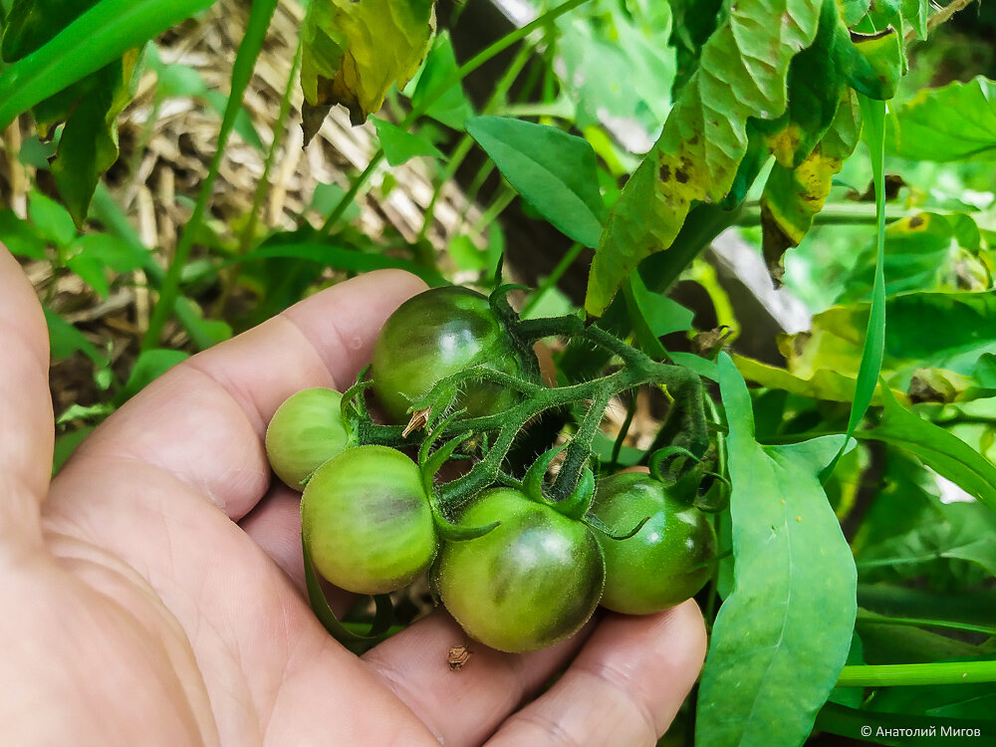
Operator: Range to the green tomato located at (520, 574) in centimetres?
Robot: roughly 22.1 cm
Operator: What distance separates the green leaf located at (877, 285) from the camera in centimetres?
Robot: roughly 21.7 cm
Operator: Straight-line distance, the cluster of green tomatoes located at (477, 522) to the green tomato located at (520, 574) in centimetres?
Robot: roughly 1.5 cm
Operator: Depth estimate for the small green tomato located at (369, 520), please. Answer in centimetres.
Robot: roughly 22.1 cm
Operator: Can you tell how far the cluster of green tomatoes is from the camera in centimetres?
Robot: roughly 22.9 cm
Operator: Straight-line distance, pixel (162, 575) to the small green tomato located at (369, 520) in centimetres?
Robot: roughly 4.4 cm
